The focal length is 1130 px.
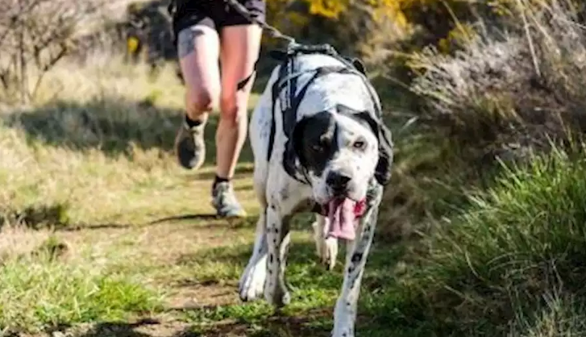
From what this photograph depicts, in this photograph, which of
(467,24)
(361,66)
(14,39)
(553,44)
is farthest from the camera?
(14,39)

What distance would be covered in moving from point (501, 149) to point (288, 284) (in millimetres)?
1505

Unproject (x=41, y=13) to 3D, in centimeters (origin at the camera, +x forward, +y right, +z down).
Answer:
(956, -214, -132)

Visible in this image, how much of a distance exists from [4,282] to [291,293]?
3.98 feet

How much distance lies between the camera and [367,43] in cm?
1223

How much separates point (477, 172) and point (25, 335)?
272cm

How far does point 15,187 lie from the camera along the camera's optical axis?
261 inches

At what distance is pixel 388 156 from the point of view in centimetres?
393

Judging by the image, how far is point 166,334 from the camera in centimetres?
432

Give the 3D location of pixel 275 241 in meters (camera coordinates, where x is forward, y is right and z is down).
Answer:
(4.35, -0.07, 0.28)

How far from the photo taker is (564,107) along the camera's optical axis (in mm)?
5294

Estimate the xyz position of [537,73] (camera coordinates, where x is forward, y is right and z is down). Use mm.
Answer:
(5746, 1236, -481)

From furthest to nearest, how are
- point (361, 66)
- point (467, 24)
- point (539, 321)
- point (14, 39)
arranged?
point (14, 39)
point (467, 24)
point (361, 66)
point (539, 321)

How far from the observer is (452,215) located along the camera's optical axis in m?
5.41

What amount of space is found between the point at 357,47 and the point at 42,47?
4.00 m

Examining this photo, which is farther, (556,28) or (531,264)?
(556,28)

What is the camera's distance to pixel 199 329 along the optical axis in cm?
440

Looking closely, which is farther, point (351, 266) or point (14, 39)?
point (14, 39)

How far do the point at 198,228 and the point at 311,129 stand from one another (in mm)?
2582

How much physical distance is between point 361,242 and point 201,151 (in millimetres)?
2422

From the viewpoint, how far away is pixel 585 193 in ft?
14.2

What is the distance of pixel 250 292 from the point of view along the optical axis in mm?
4764

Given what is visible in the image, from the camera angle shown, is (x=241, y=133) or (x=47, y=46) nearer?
(x=241, y=133)
